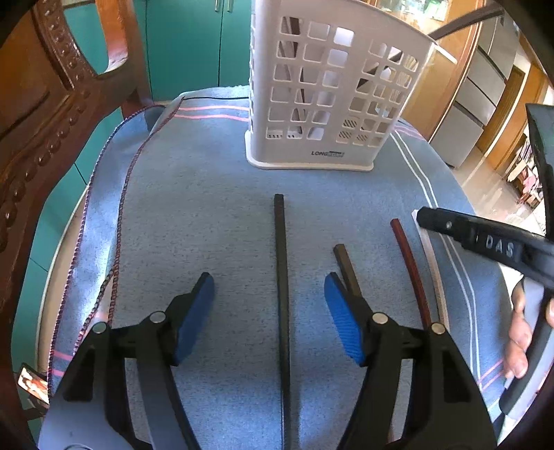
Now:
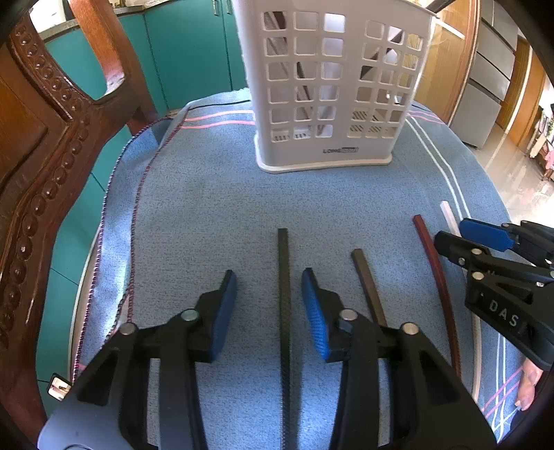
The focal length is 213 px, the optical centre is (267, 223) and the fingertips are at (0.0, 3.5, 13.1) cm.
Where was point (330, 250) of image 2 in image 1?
[314, 244]
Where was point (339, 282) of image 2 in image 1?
[322, 273]
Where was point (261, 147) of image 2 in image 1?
[253, 143]
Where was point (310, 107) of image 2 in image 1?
[303, 110]
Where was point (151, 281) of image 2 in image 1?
[137, 263]
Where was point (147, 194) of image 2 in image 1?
[137, 175]
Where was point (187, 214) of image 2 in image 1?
[176, 198]
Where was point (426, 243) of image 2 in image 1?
[402, 244]
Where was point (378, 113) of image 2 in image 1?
[365, 124]
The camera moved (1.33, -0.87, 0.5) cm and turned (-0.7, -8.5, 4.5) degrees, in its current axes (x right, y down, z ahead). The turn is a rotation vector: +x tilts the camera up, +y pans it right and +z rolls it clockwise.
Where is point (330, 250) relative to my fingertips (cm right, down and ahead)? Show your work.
Same point in image 1: (314, 244)
Lens distortion: too large to triangulate
Depth ≈ 13.7 cm
Right of the camera ≈ 4.2 cm
Down from the camera ≈ 1.9 cm
From the fingertips = (right, down, depth) − fingertips = (4.2, 1.9, 13.7) − (0.0, 3.5, 13.1) = (4.2, -1.6, 0.6) cm
If I closed now, would that point be between the fingertips? maybe
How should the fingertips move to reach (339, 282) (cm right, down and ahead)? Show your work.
Same point in image 1: (322, 273)
Lens distortion: too large to triangulate
Depth ≈ 12.4 cm
Right of the camera ≈ 4.5 cm
Down from the camera ≈ 3.7 cm
From the fingertips = (right, down, depth) − fingertips = (4.5, 3.7, 12.4) − (0.0, 3.5, 13.1) = (4.5, 0.2, -0.7) cm
If I closed now, would that point be between the fingertips? maybe
